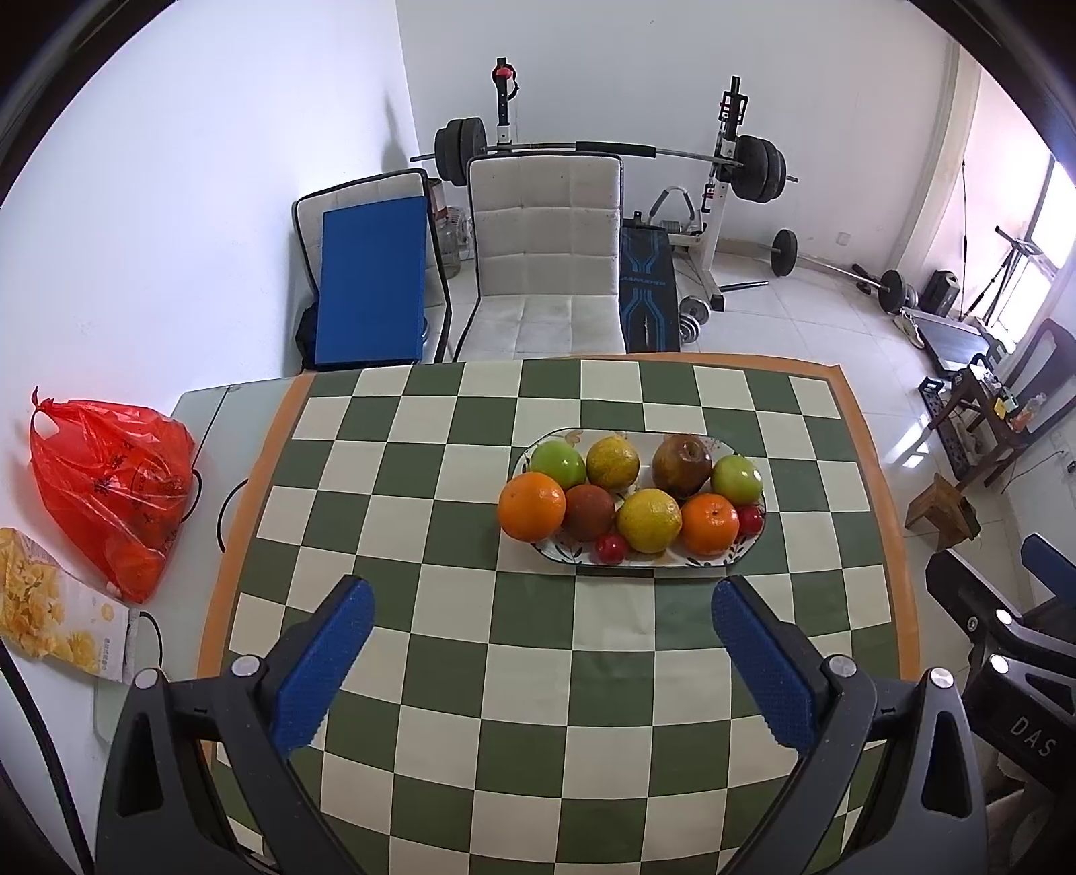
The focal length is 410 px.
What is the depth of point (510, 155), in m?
0.820
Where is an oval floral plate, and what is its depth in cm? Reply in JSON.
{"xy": [562, 548], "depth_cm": 39.3}
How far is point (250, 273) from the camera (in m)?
0.745
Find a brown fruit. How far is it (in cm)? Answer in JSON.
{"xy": [588, 517], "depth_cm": 36.7}
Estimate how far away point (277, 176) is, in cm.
73.4
